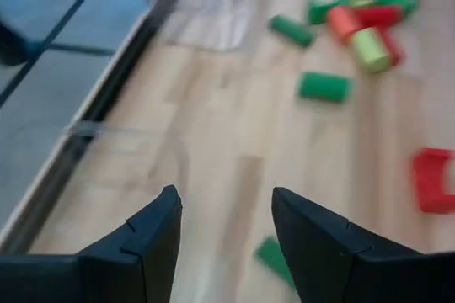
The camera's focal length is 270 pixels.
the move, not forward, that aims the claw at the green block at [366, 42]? Right 0.217 m, up 0.074 m
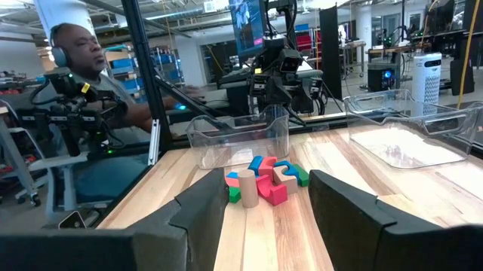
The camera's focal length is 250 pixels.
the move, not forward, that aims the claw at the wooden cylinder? Left 0.008 m, down 0.156 m
